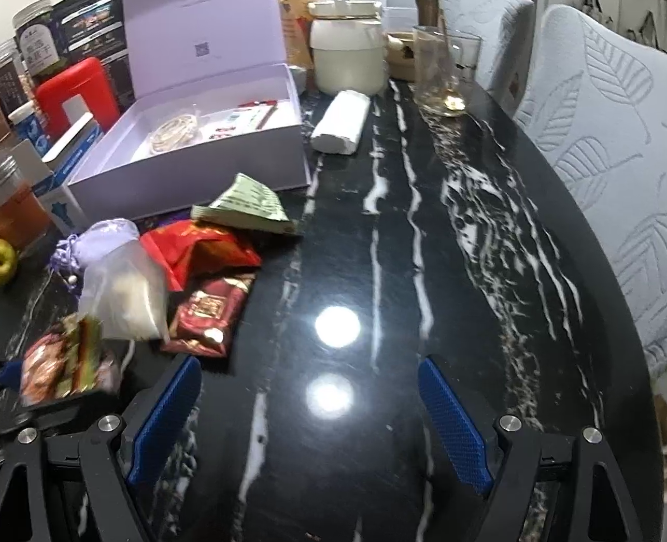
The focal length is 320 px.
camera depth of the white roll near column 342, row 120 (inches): 12
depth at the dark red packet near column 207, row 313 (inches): 7
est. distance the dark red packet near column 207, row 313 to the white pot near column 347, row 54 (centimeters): 34
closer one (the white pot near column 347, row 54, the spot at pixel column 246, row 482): spot at pixel column 246, row 482
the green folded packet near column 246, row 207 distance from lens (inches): 8
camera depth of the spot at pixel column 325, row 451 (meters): 0.14
